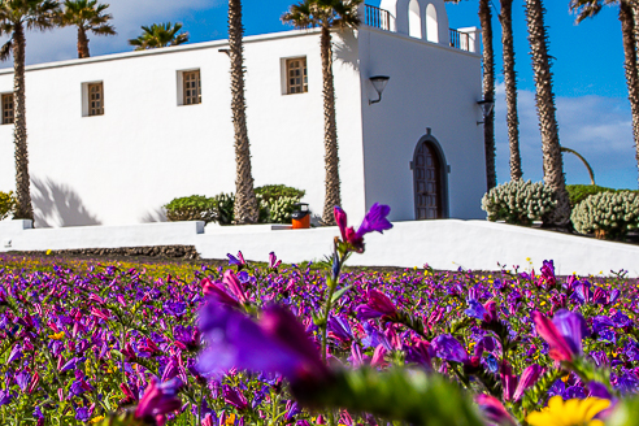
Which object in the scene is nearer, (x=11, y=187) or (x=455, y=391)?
(x=455, y=391)

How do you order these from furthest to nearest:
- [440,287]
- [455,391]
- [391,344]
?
[440,287] > [391,344] > [455,391]

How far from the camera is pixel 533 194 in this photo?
20.5 meters

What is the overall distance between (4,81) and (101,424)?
2695 cm

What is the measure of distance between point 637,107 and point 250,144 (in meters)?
10.7

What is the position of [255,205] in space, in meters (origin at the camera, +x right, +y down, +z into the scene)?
(-1.55, -0.17, 22.23)

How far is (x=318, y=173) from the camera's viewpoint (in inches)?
915

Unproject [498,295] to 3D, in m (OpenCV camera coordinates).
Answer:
(0.75, 0.34, 4.11)

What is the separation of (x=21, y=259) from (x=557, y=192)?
11524 millimetres

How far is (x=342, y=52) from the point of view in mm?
23153

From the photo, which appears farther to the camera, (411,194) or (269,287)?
(411,194)

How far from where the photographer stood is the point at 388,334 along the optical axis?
196cm

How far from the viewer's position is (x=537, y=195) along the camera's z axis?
20.5 metres

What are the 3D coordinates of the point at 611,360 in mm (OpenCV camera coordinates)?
(802, 405, 2759)

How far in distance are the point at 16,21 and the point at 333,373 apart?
25876 millimetres

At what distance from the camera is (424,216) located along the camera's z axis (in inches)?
996

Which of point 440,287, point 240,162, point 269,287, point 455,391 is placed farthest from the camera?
point 240,162

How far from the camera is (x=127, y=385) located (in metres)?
2.31

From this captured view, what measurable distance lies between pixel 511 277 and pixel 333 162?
1495cm

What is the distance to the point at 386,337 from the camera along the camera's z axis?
189 centimetres

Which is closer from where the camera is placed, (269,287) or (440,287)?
(269,287)

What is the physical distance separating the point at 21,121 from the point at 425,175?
11.1 metres

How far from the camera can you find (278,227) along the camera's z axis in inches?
789
